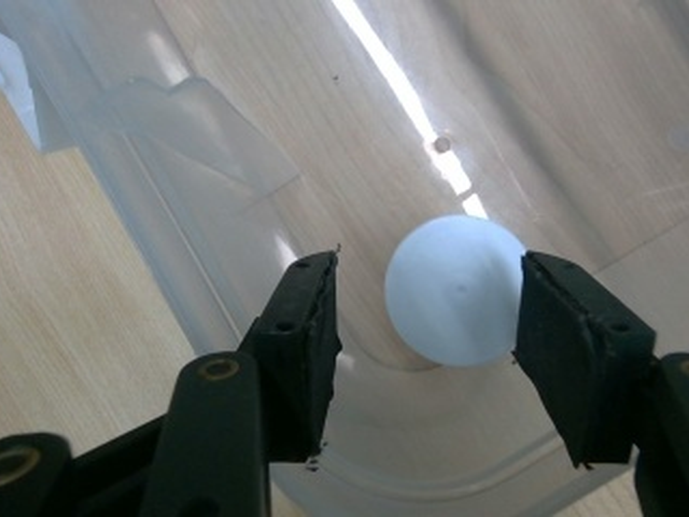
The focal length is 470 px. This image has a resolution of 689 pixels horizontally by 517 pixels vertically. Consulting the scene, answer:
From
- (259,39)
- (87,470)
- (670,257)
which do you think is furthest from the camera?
(259,39)

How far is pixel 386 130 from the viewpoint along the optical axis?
180 millimetres

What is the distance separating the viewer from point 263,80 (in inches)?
7.31

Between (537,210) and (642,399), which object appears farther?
(537,210)

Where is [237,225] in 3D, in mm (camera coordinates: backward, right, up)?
(-187, -41, 13)

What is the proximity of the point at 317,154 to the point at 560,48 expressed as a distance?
10.2 cm

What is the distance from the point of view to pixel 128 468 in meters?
0.065

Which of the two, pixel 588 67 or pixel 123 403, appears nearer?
pixel 588 67

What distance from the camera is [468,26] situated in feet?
0.578

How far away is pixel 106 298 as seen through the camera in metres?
0.193

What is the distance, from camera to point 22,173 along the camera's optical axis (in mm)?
198

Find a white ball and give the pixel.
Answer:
[455, 289]

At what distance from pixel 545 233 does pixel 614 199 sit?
0.029m

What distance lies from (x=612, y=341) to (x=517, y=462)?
0.128m

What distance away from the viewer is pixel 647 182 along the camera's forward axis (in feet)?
0.548

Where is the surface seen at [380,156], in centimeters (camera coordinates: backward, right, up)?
(-18.0, 1.4, 3.9)

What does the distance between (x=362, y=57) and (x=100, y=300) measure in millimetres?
140

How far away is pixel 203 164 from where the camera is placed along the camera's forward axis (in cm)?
18.9
